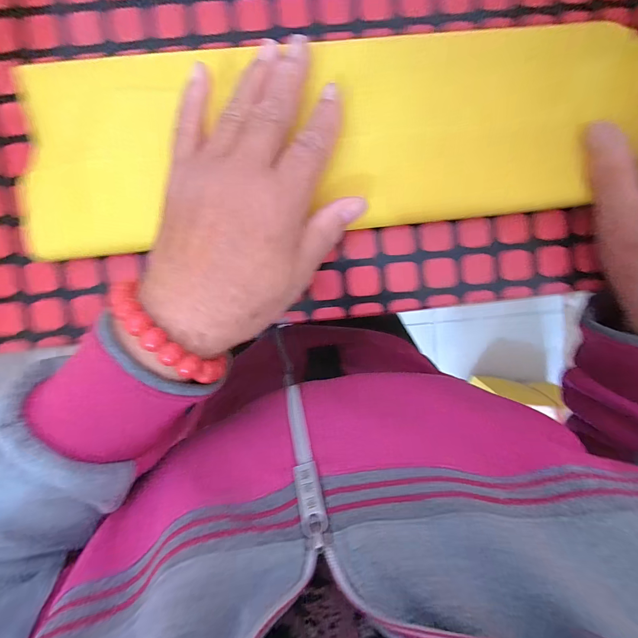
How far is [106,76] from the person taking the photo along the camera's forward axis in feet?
0.676

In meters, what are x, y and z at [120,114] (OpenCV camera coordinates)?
(-0.121, -0.127, 0.206)

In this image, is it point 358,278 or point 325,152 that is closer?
point 325,152

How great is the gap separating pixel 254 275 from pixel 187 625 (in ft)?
0.455

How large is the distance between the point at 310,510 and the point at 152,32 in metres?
0.300

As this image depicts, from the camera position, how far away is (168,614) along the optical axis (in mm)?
131

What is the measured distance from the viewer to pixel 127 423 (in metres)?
0.185

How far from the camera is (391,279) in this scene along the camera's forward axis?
0.218 m

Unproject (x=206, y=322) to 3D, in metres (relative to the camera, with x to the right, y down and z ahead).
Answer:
(-0.053, 0.001, 0.160)

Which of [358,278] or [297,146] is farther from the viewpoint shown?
[358,278]

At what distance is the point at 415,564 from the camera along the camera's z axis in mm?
144

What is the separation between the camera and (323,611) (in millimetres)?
147

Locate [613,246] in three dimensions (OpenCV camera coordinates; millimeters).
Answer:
(178, -44, 188)

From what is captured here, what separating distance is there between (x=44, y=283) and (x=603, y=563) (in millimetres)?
340

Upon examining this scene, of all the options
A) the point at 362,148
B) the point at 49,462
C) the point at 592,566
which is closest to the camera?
the point at 592,566

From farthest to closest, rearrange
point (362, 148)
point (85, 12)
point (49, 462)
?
point (85, 12), point (362, 148), point (49, 462)

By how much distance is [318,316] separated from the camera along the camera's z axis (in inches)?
8.76

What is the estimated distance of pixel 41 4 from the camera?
0.706 ft

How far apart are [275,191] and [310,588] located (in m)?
0.181

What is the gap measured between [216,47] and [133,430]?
0.237 m

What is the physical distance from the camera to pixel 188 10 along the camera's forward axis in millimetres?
207

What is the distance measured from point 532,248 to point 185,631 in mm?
267

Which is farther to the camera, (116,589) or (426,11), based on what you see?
(426,11)
